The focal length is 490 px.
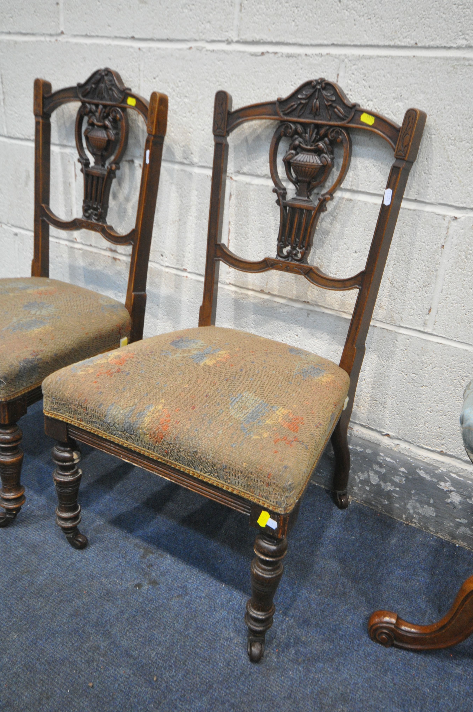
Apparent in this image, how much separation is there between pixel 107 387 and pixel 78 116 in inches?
34.5

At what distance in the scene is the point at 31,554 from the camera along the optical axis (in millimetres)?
1150

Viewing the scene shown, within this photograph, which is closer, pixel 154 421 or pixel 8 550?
pixel 154 421

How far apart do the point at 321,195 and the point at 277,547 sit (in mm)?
776

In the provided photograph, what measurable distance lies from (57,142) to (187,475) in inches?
49.4

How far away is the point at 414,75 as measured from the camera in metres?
1.06

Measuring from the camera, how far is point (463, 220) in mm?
1097

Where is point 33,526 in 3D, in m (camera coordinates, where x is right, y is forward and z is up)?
(-0.51, 1.23, -0.43)

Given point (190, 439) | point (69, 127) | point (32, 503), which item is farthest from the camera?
point (69, 127)

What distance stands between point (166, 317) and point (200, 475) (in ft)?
2.62

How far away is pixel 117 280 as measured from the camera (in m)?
1.65

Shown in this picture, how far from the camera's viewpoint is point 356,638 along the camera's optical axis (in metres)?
1.03

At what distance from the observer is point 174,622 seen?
3.37ft

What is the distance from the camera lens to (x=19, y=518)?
1249 mm

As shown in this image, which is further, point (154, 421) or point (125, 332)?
point (125, 332)

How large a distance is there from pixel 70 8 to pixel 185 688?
5.70ft

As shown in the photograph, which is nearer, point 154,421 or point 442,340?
point 154,421

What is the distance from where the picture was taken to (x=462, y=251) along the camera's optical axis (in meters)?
1.12

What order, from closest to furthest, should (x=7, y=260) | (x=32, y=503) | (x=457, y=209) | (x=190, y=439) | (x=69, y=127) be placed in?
(x=190, y=439) < (x=457, y=209) < (x=32, y=503) < (x=69, y=127) < (x=7, y=260)

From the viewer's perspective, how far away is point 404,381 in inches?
50.6

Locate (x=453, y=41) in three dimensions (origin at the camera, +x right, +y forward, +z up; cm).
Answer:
(44, 101, 64)

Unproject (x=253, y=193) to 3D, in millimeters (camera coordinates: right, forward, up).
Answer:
(45, 1313, 430)

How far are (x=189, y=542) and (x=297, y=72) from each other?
1.17 meters
